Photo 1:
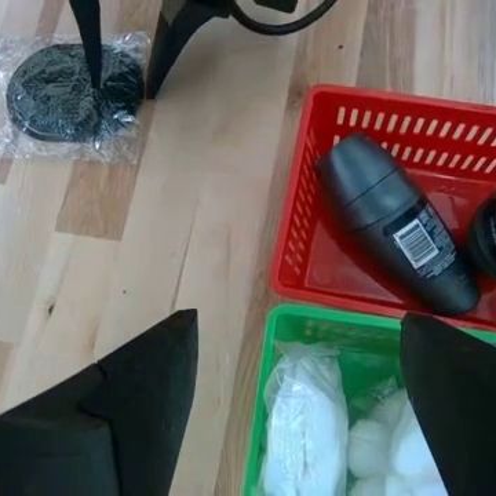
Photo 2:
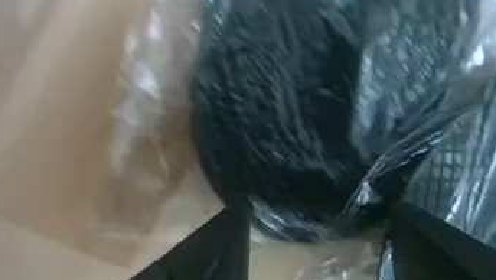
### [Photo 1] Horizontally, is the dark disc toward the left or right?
Left.

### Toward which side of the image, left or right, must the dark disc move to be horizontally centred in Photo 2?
Left.

